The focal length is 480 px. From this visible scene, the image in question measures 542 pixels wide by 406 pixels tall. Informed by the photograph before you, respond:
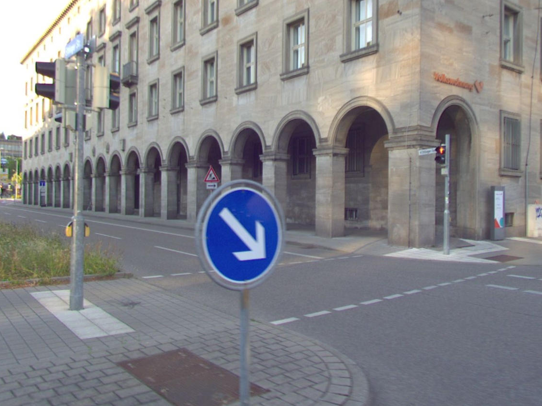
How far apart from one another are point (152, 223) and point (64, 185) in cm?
2755

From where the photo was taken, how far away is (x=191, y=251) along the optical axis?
13821 mm

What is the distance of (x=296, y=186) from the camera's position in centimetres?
2528

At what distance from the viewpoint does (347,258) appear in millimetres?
13420

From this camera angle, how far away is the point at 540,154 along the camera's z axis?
66.1ft

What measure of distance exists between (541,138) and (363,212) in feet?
25.9

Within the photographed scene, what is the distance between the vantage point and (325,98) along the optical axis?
60.7 feet

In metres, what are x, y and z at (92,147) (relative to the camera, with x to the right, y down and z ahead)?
(-15.74, -4.72, 42.08)

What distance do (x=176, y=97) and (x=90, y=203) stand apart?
19975mm

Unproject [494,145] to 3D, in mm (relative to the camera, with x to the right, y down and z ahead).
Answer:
(8285, -2104, 17887)

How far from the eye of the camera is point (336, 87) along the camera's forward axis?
18087 mm

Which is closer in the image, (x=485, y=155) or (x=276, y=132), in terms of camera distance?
(x=485, y=155)

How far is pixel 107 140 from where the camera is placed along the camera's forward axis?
127 ft

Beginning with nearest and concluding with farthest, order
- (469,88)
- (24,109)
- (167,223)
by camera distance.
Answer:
1. (469,88)
2. (167,223)
3. (24,109)

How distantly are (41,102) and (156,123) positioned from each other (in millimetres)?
34811

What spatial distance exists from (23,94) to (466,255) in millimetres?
69129

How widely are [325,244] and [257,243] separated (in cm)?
256

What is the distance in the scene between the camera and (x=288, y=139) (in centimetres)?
2140

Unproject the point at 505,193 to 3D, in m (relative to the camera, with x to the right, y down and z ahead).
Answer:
(8.58, -0.36, 17.68)

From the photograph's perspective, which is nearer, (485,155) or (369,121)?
(485,155)

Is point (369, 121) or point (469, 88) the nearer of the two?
point (469, 88)

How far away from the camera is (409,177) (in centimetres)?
1549

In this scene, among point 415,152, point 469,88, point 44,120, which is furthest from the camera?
point 44,120
